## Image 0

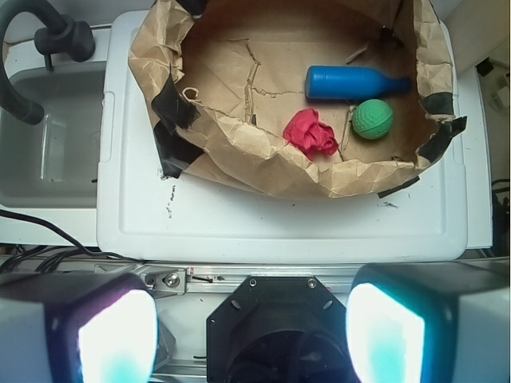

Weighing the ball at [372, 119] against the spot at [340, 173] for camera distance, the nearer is the spot at [340, 173].
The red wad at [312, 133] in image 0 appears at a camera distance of 25.9 centimeters.
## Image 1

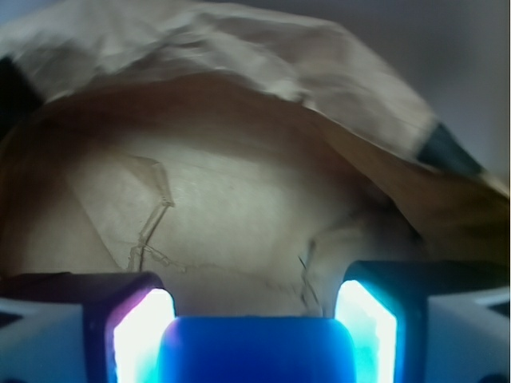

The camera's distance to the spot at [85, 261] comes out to 15.5 centimeters.
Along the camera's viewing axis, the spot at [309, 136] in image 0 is 25.9 centimeters out.
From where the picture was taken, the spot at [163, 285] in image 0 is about 27.8 centimeters away.
